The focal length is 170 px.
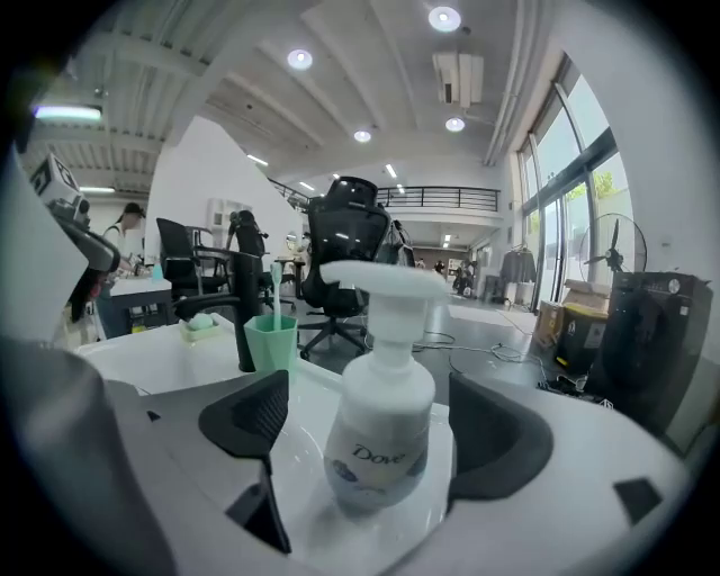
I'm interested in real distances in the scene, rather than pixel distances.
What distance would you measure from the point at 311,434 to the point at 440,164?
744.8cm

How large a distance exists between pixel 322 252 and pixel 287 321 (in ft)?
2.890

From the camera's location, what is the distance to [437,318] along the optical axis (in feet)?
7.946

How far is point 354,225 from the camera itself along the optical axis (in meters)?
1.030

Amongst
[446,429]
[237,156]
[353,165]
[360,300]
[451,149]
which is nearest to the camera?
[446,429]

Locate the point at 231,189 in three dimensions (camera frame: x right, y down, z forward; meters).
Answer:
(-3.205, -2.490, 3.064)

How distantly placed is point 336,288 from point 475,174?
6.866 m

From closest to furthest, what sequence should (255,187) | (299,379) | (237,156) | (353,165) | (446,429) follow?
(446,429)
(299,379)
(237,156)
(255,187)
(353,165)

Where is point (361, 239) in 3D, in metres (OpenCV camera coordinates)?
(-0.029, -0.360, 1.083)

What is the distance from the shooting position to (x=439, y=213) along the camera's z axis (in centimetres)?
539.1

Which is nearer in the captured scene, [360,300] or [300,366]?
[300,366]

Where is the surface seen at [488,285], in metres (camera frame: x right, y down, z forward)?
(3.883, -0.289, 4.749)

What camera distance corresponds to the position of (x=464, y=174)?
15.983 ft

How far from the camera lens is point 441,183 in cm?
527.3

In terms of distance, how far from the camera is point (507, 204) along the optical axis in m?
3.945

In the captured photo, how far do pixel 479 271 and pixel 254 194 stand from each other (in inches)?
290.86

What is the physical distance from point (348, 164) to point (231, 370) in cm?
805.7

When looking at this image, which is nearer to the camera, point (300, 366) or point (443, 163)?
point (300, 366)

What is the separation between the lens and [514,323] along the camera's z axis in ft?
7.667

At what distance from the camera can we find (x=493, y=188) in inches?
180.03

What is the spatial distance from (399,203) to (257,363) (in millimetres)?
7177

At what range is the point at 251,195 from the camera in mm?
3627

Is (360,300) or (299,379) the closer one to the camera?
(299,379)
